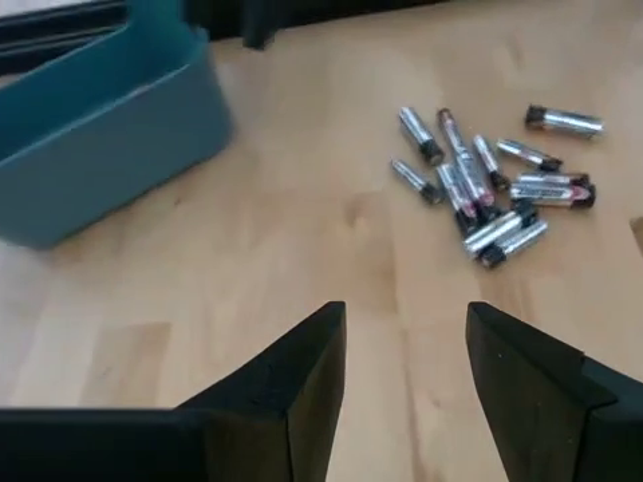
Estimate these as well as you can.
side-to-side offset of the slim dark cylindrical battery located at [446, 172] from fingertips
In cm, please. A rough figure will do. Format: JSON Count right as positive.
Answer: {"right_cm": 4}
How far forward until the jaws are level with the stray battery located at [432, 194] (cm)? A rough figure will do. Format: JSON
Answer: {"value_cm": 18}
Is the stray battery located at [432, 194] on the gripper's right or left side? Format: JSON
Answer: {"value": "right"}
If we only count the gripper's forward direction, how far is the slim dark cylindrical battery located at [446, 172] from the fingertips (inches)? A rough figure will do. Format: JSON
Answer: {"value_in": 7}
